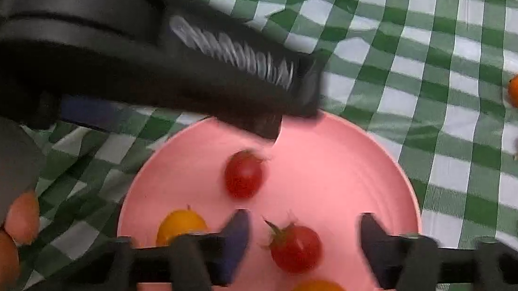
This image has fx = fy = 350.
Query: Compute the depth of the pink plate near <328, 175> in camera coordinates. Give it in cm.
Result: About 25 cm.
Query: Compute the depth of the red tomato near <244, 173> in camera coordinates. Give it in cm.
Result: About 24 cm.
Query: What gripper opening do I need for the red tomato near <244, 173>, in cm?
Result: Around 3 cm, I'd say.
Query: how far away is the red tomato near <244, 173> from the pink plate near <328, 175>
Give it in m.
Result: I get 0.06 m.
